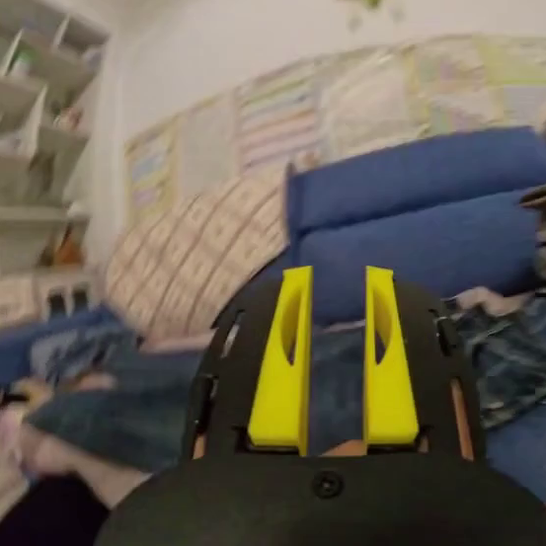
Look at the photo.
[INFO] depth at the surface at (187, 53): 200 centimeters.
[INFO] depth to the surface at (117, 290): 166 centimeters.
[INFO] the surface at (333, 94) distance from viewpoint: 155 centimeters.
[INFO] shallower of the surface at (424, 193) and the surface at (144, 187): The surface at (424, 193).
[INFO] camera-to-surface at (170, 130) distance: 212 centimeters.
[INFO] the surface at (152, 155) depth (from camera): 223 centimeters.
